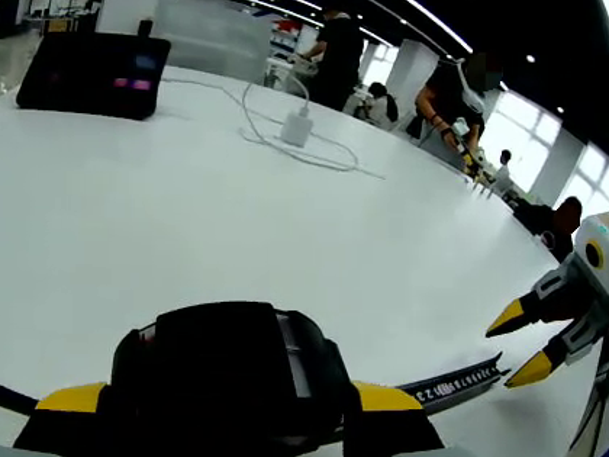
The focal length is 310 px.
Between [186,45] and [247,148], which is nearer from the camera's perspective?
[247,148]

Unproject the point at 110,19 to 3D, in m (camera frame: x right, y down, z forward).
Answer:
(-2.533, -3.117, 2.996)

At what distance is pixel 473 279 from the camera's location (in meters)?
0.42

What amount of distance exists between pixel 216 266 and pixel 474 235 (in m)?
0.60

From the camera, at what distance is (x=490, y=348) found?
289mm

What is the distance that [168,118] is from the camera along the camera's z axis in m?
0.42

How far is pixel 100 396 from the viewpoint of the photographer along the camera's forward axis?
0.228 feet

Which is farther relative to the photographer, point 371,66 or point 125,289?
point 371,66

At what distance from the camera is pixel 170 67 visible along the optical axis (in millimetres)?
790

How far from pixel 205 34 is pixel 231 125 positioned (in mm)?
701

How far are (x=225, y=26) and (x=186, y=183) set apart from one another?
95.7 centimetres

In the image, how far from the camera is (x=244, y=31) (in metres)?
0.97

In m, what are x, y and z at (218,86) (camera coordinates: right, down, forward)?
(-0.217, -0.390, 0.748)

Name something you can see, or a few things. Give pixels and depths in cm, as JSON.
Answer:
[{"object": "case", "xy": [225, 379], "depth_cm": 6.9}]

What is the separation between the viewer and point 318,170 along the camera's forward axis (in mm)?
473

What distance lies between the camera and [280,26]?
211.16 inches

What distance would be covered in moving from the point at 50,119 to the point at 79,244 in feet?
0.89

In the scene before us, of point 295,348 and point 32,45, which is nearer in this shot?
point 295,348
